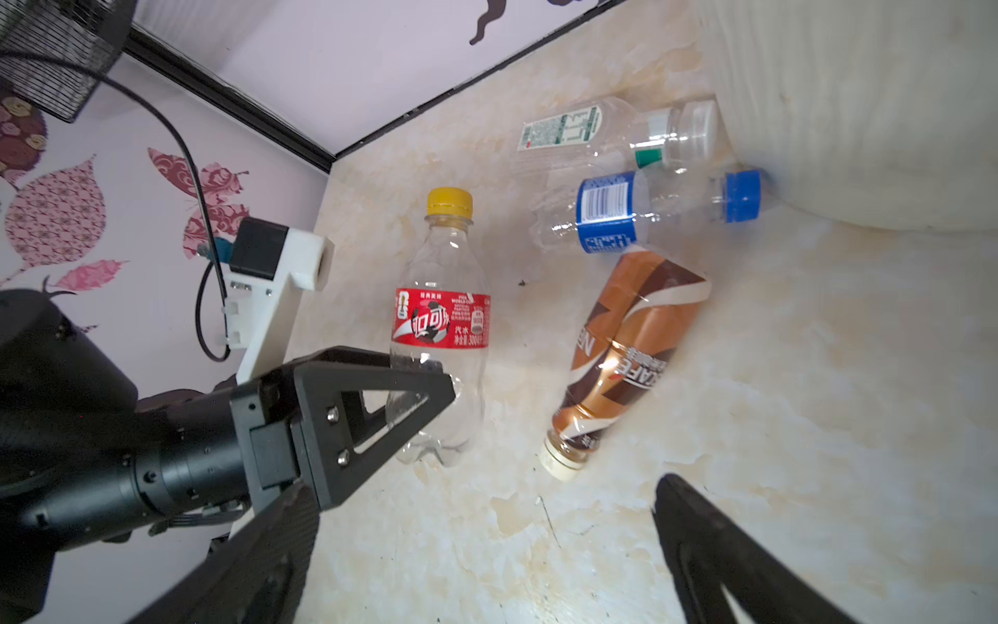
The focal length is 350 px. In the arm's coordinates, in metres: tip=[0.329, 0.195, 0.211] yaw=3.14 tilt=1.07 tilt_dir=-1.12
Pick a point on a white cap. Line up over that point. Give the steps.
White cap: pixel (563, 469)
Spot straight below the gripper: (664, 481)
Offset right in the picture: about -0.059 m
Offset up in the picture: about 0.008 m
Picture right, in the arm's axes = (cos(yaw), sin(yaw)) = (cos(3.14), sin(3.14)) = (-1.000, 0.002)
Picture up, in the arm's axes = (-sin(yaw), cos(yaw)) = (-0.002, -1.000)
Move = offset right * picture right + offset up * picture up = -0.059 * (-1.000, 0.002) + 0.008 * (-0.002, -1.000) = (0.059, -0.008) m
New position = tip + move = (0.329, 0.195) + (0.059, -0.008) = (0.388, 0.187) m
Length of the move = sqrt(0.059^2 + (-0.008)^2) = 0.060 m
Lined up already (within 0.02 m)? 0.060 >= 0.02, so no
